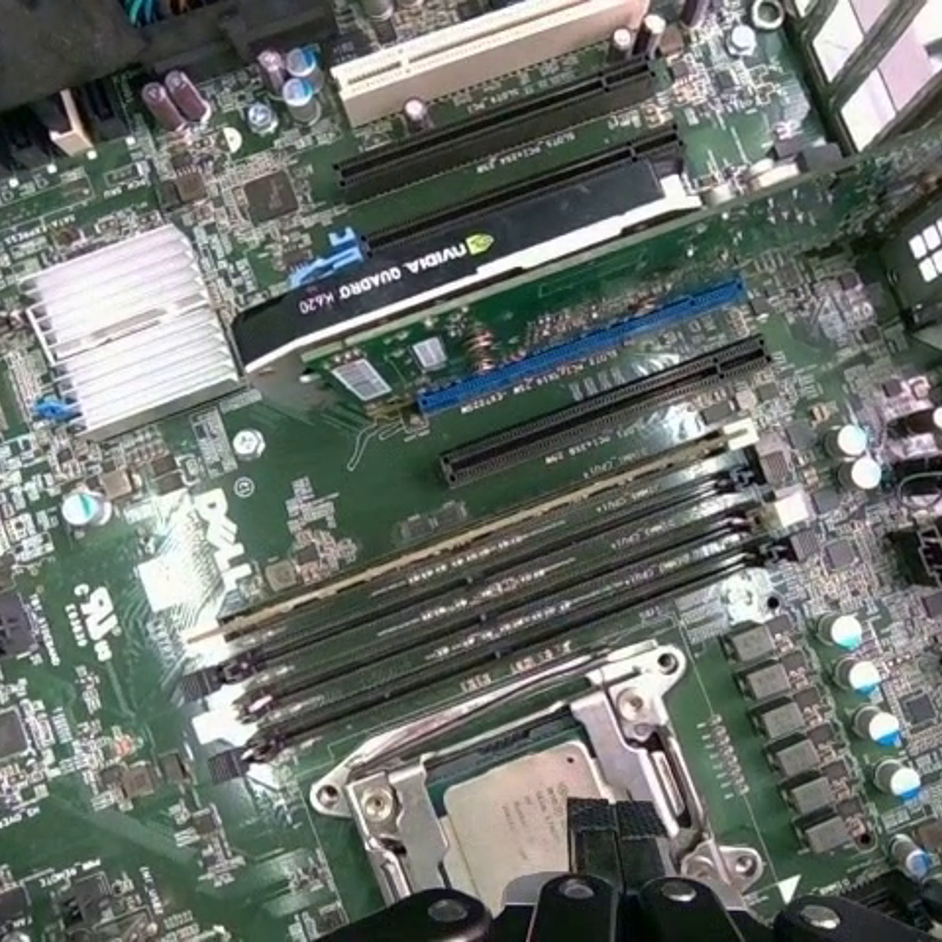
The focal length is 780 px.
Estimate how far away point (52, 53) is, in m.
0.175
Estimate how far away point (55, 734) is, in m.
0.198
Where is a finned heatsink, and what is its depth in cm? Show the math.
Pixel: (132, 334)
Endpoints: (98, 249), (162, 416)
Size in the image = √((162 - 98)² + (416 - 249)²) = 179 px
Actual size ≈ 4.5 cm
Depth = focal length · actual size / size in the image = 780 · 4.5 / 179 = 19.6 cm
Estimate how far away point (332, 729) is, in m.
0.200
